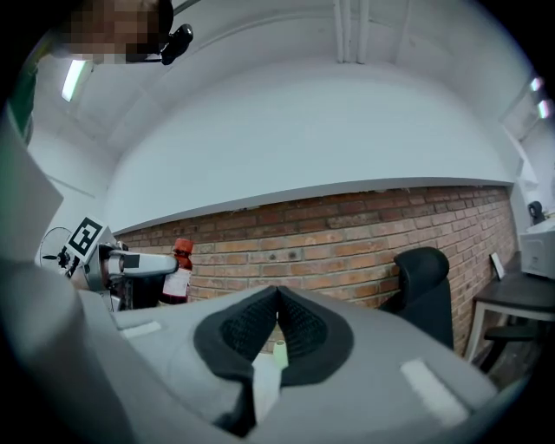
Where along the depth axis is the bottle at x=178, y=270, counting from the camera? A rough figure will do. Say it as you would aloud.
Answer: six inches
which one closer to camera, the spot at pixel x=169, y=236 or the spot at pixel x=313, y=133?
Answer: the spot at pixel x=313, y=133
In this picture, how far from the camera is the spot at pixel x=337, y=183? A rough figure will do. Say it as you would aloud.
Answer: seventeen inches
